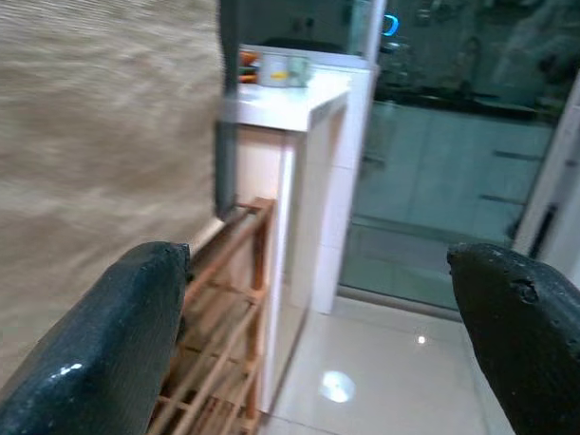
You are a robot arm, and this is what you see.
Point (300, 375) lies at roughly 1.036 m from the camera.
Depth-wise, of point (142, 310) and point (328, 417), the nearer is point (142, 310).
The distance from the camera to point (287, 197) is 0.673 m.
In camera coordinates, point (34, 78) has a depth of 0.192 m.
